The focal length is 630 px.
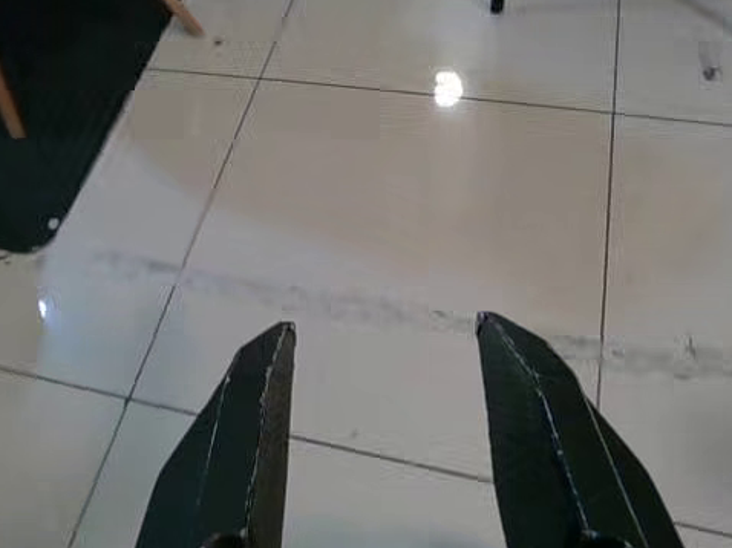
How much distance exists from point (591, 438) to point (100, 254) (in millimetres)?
895

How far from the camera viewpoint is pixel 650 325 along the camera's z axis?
2.571 ft

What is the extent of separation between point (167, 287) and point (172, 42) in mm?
491

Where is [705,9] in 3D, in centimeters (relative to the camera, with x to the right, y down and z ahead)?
(55.0, -42.9, 103.1)

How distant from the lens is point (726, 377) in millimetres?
749

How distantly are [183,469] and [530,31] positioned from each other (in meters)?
1.085

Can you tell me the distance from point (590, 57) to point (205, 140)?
0.617 meters

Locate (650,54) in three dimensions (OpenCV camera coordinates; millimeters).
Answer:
(443, -344, 990)

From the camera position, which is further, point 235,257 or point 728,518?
point 235,257

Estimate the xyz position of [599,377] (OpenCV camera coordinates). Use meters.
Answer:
(0.275, 0.122, 0.756)

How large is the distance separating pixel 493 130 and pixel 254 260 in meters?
0.400

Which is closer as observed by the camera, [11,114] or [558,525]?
[558,525]

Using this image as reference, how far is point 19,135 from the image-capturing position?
98.5 centimetres

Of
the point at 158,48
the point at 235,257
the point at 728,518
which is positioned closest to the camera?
the point at 728,518

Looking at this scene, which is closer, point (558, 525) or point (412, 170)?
point (558, 525)

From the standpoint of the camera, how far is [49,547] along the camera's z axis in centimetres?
71.5

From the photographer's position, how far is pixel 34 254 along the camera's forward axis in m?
0.881

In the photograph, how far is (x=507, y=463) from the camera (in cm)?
9.0

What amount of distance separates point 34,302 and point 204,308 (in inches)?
9.63

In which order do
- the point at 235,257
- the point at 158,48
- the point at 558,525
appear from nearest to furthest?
the point at 558,525
the point at 235,257
the point at 158,48

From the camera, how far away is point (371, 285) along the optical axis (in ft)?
2.714

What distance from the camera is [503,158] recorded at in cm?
90.9

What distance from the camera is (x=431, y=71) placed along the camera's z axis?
100.2 cm
